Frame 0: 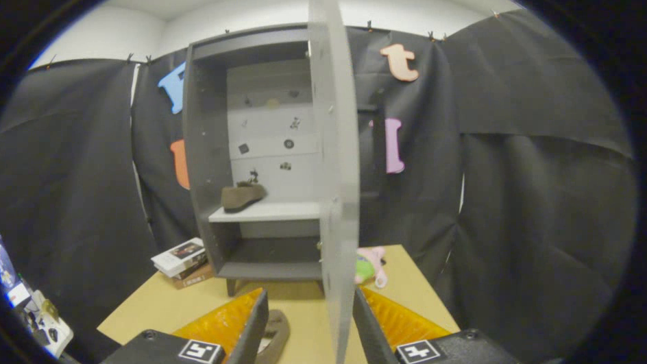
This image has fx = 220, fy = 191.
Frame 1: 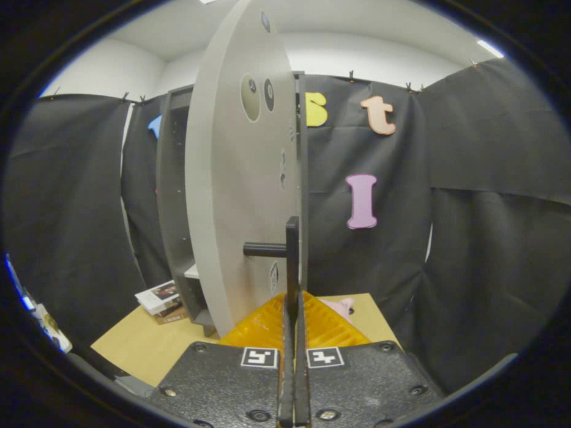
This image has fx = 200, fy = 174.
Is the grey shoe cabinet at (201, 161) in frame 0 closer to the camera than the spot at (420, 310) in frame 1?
yes
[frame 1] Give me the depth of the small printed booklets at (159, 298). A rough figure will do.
roughly 66 cm
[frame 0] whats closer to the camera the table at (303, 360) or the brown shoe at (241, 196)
the table
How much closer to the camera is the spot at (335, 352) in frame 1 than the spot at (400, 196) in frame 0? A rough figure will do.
105 cm
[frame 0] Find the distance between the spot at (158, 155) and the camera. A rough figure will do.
roughly 99 cm
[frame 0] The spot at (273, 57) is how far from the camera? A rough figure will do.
roughly 65 cm
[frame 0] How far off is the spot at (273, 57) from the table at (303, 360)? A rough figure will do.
roughly 101 cm
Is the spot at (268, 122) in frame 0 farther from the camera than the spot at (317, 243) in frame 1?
no
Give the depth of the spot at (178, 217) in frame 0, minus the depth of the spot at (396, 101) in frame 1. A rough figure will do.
19 cm
